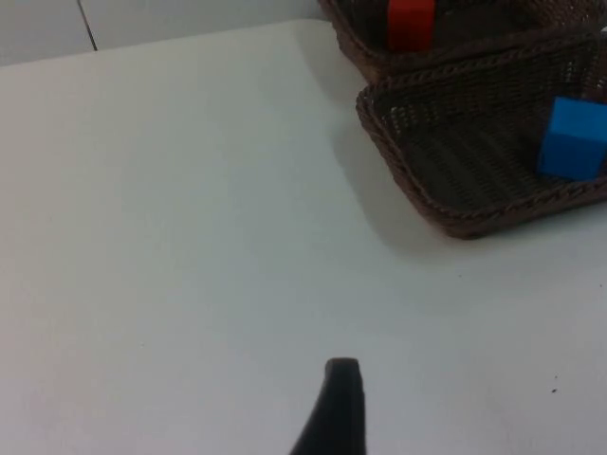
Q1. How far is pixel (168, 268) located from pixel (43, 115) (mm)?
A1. roughly 277 millimeters

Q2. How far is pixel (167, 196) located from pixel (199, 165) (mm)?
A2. roughly 50 millimeters

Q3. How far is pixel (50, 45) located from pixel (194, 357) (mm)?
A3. roughly 473 millimeters

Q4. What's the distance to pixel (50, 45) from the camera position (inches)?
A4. It's roughly 27.9 inches from the lens.

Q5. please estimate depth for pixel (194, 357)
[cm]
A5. Depth: 44.6 centimeters.

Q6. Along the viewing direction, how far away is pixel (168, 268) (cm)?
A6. Close to 50.3 centimeters.

